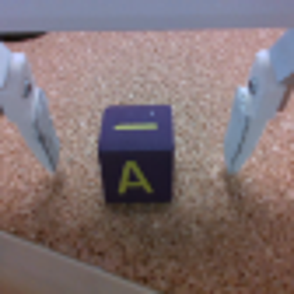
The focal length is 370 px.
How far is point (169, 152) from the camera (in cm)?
16.2
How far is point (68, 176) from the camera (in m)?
0.199
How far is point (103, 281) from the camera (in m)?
0.161
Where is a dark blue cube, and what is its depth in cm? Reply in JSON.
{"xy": [138, 152], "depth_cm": 16.2}
